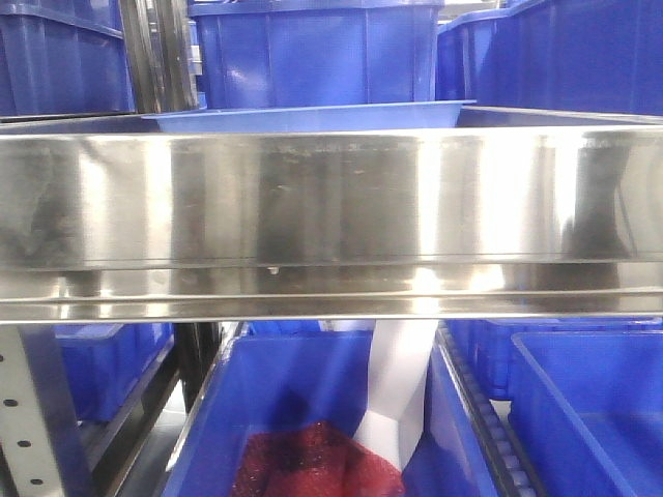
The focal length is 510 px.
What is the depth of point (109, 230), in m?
0.26
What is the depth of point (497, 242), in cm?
26.2
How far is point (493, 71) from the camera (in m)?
0.84
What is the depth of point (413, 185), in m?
0.26
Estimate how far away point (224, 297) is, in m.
0.30
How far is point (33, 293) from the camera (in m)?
0.30
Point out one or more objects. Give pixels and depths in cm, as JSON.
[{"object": "blue plastic tray", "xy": [400, 116], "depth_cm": 49.0}, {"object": "dark metal shelf post", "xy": [156, 32], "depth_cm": 95.8}, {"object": "perforated grey shelf upright", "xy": [33, 369], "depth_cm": 45.4}, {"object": "roller conveyor rail", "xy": [479, 409], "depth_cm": 98.3}]
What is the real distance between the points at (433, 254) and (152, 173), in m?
0.15
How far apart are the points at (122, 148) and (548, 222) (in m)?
0.22
